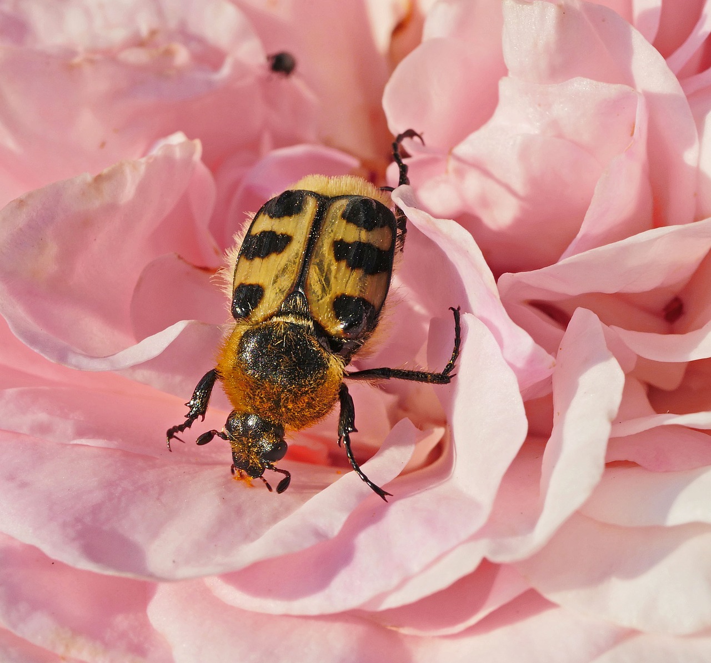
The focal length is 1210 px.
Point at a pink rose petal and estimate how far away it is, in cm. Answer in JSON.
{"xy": [406, 506], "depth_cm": 5.4}
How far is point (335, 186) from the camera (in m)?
0.07
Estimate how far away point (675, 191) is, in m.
0.06
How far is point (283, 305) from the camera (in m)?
0.06
